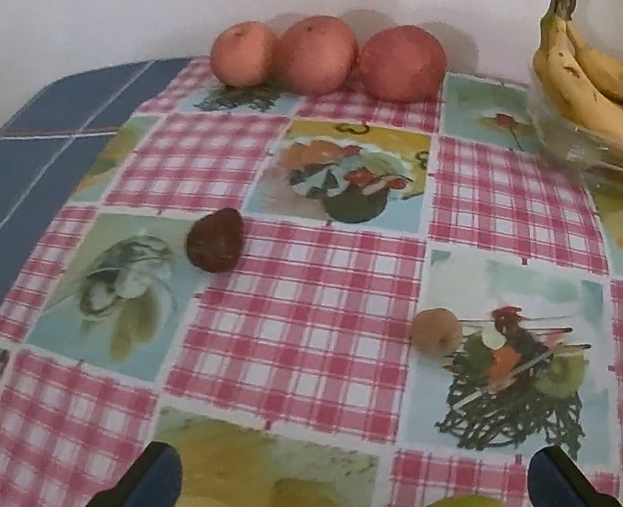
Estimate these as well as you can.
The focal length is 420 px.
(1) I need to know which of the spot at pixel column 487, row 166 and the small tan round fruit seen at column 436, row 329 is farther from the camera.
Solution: the spot at pixel column 487, row 166
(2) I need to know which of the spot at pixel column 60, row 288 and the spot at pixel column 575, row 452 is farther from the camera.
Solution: the spot at pixel column 60, row 288
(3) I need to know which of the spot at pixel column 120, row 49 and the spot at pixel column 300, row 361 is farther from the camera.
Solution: the spot at pixel column 120, row 49
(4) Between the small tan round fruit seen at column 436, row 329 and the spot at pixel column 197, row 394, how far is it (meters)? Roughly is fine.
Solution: 0.12 meters
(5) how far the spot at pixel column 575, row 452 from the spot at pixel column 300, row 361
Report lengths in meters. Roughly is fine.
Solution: 0.15 meters
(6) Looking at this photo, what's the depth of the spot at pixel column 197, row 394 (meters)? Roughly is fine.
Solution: 0.20 meters
